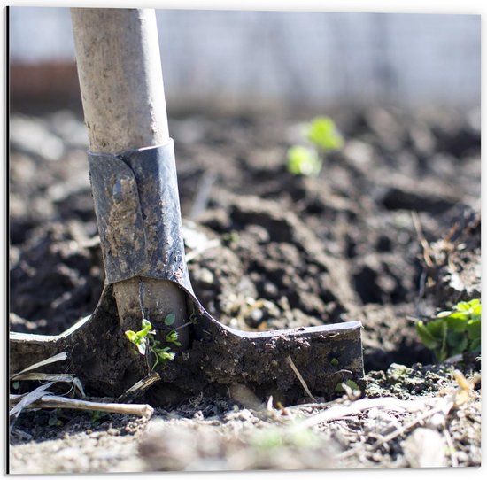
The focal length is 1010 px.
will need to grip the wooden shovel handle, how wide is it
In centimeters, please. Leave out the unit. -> 3.9
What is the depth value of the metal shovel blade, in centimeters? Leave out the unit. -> 51.9
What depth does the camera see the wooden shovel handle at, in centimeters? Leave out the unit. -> 49.3
